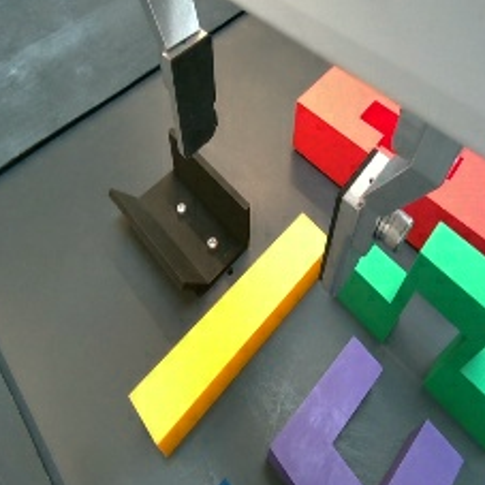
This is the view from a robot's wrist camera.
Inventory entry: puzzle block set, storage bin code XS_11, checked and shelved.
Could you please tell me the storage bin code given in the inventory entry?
XS_11
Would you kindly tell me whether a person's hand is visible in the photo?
No, none is visible.
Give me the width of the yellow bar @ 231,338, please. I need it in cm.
Around 5.2 cm across.
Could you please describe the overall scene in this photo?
Several brightly coloured blocks in yellow, red, green and purple lie on a dark grey surface, alongside a black angled fixture held by two visible screws. Parts of a metal gripper reach in from the top and right, with one finger close to the end of the yellow bar.
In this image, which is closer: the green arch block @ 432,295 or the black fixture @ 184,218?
Going with the green arch block.
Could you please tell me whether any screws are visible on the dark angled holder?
Yes, two are visible.
